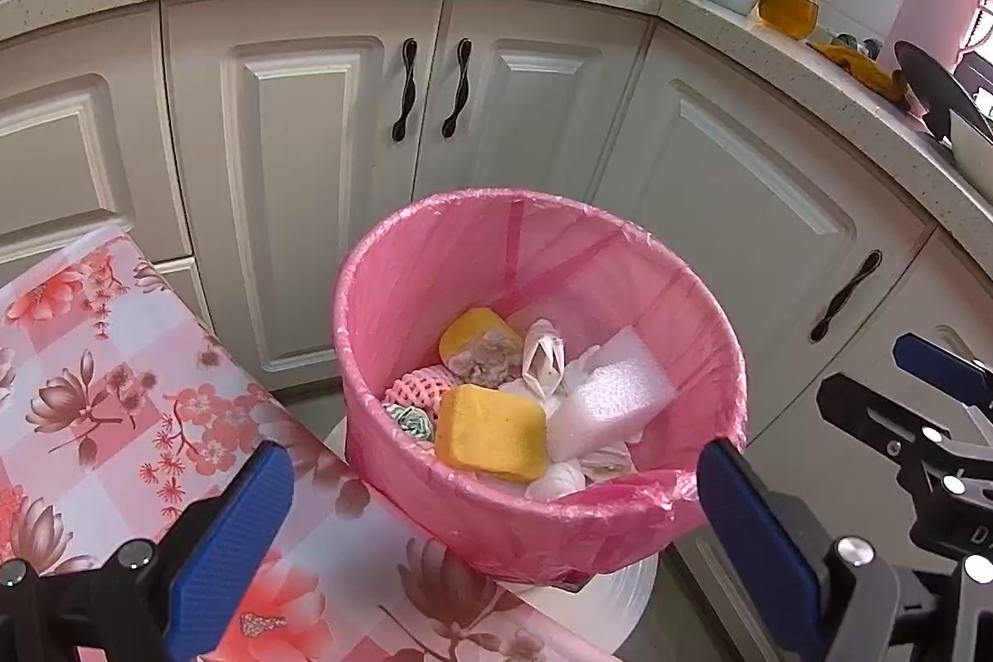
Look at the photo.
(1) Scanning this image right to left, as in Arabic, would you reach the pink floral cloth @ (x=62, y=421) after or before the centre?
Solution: after
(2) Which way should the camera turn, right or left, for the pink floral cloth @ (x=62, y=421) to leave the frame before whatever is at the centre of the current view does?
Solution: right
